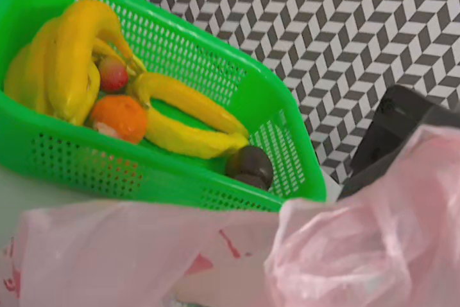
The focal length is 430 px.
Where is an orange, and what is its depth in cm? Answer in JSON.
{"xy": [120, 119], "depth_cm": 45.8}
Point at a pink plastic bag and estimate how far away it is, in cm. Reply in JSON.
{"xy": [389, 279], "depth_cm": 11.1}
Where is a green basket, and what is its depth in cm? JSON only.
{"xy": [47, 148], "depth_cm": 36.8}
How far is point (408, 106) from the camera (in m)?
0.199
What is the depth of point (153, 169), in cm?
39.1
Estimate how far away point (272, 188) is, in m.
0.550
